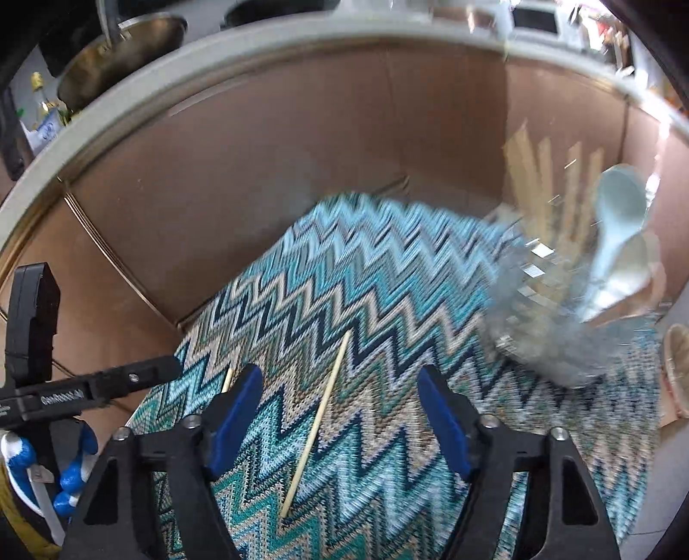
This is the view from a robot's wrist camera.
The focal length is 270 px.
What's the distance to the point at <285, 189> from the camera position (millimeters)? Estimated at 407mm.
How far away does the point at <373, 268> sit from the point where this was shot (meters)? 0.319m, roughly.
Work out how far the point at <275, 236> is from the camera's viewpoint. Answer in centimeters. Roughly 44.7cm.
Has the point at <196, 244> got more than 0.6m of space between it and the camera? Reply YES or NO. NO
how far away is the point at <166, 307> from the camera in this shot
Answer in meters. It's roughly 0.380m from the lens.
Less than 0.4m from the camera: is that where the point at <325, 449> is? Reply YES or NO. YES
